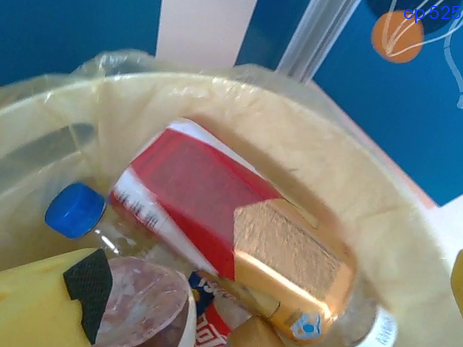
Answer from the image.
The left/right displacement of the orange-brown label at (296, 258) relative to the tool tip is 1 centimetre right.
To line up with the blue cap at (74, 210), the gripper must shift left.
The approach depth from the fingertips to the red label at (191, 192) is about 8 centimetres.
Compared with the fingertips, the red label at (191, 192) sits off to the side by 4 centimetres left.
